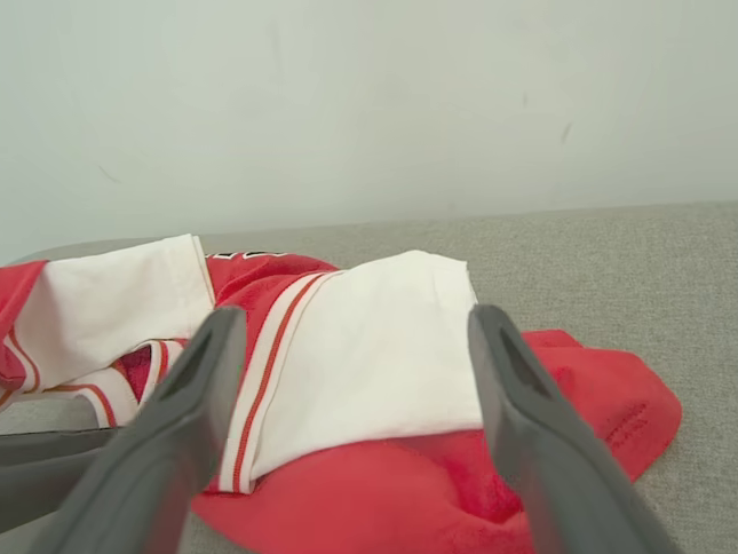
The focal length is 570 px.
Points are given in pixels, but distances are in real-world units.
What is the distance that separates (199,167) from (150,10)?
0.172 metres

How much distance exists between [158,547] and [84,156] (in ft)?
2.431

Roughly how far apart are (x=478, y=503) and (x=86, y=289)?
0.228 meters

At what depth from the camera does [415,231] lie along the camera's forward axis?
41.0 cm

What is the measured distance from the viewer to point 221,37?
540mm

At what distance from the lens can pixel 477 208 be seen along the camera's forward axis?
22.25 inches

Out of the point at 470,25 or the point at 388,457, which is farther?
the point at 470,25

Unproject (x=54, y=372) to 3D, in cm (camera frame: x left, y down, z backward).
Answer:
(16.0, 4.9, -28.5)

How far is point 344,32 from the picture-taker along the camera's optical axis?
498 mm

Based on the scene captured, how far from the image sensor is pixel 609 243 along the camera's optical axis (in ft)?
1.100

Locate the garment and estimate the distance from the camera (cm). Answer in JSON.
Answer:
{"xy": [386, 356], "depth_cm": 22.7}

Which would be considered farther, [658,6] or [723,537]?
[658,6]

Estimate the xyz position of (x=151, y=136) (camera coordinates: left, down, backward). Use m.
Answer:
(0.252, -0.163, -0.645)

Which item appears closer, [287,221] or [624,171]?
[624,171]

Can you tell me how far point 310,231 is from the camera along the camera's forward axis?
459mm

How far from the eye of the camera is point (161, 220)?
0.726m

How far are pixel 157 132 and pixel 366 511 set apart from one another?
0.569m

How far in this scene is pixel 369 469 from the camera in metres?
0.196
